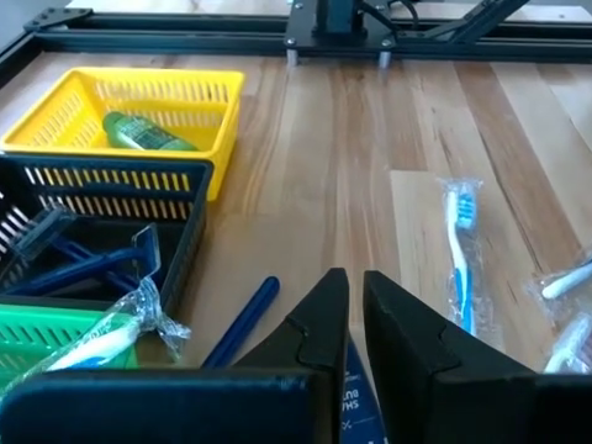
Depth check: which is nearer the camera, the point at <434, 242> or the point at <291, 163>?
The point at <434, 242>.
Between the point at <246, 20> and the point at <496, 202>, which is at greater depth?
The point at <246, 20>.
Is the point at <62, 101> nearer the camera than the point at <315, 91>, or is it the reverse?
The point at <62, 101>.
